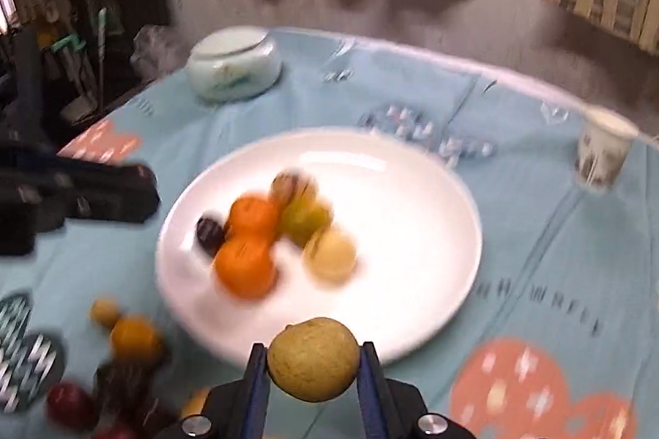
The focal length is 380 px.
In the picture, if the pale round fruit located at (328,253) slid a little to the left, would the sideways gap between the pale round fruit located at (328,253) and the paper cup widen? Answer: Yes
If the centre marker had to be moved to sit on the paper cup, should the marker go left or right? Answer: Right
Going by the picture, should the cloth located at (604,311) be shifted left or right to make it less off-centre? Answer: Left
